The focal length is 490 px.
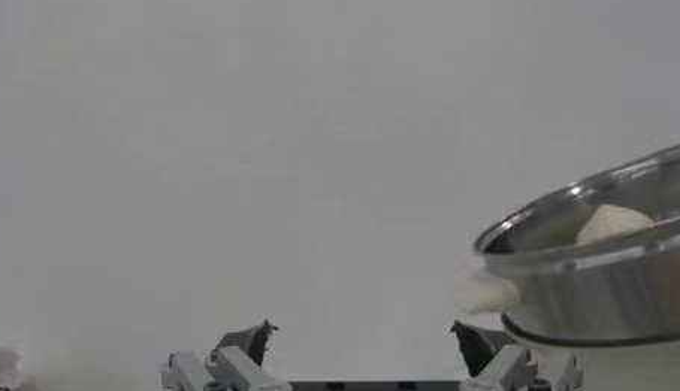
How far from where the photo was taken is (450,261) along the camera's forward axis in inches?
25.47

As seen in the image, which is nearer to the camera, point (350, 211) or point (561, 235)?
point (561, 235)

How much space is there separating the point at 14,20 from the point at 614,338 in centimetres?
74.8

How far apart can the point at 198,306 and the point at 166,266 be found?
69 millimetres

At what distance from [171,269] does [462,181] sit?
0.402m

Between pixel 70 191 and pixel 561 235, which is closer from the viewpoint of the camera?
pixel 561 235

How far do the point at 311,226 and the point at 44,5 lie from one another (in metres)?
0.442

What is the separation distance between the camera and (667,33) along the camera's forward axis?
0.595 meters

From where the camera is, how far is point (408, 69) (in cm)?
62.0

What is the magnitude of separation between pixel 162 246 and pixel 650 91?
649mm

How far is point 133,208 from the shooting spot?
64.7 centimetres

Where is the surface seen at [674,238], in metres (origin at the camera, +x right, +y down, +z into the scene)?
(0.200, 0.026, 0.292)

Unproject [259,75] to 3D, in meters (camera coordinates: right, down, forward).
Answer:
(-0.102, -0.151, 0.628)

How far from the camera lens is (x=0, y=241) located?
0.652 m

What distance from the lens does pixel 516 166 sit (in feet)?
2.055

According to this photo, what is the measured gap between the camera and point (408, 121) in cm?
63.1

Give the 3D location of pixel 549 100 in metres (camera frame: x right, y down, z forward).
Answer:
(0.259, -0.117, 0.614)

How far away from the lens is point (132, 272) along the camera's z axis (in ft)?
2.141

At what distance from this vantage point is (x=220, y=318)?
0.663 metres

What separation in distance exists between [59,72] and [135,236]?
0.232 m
